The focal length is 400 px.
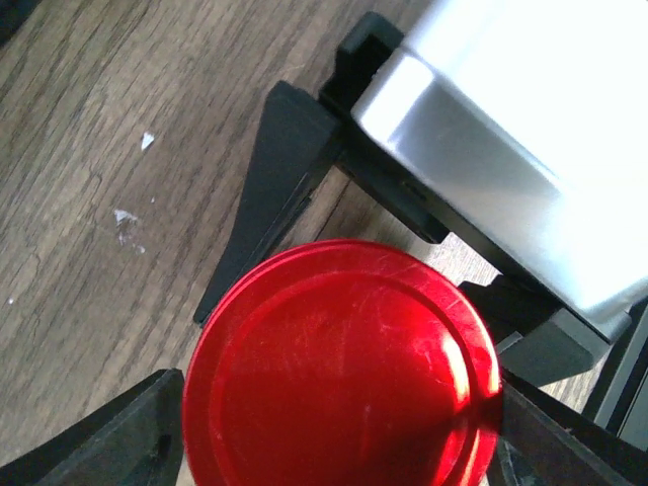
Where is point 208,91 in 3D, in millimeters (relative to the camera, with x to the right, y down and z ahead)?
(-58, -74, 190)

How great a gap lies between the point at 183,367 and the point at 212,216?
0.07m

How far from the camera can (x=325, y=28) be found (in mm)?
199

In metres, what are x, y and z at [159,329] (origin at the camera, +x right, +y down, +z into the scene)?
(-0.079, 0.039, 0.185)

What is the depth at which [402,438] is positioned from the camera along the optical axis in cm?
7.6

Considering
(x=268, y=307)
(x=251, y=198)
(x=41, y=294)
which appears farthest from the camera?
(x=41, y=294)

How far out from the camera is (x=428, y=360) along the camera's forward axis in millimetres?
76

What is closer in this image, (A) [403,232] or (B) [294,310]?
(B) [294,310]

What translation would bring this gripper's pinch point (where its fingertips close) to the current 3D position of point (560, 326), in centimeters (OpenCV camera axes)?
(5.9, -1.4, 0.5)

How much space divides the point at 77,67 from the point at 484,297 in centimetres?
20.1

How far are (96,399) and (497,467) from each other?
6.88 inches

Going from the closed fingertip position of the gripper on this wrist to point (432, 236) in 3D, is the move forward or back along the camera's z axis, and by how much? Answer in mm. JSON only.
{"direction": "forward", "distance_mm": 54}

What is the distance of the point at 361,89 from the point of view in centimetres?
10.8

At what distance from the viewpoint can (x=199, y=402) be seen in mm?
74

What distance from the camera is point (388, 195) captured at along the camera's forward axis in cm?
14.5

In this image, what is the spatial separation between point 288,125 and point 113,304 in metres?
0.13

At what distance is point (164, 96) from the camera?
0.19 m

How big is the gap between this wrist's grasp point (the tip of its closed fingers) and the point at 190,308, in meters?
0.11

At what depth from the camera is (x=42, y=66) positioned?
7.01 inches

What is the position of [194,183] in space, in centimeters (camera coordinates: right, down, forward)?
(-6.3, -3.0, 18.8)

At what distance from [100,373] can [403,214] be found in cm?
15.4

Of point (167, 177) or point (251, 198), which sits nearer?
point (251, 198)

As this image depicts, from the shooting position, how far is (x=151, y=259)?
185 millimetres

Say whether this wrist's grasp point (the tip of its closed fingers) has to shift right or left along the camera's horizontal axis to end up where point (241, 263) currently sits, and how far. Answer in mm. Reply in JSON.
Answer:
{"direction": "left", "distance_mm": 25}

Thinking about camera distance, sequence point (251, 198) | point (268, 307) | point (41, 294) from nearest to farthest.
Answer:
point (268, 307), point (251, 198), point (41, 294)

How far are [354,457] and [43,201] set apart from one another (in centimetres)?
17.9
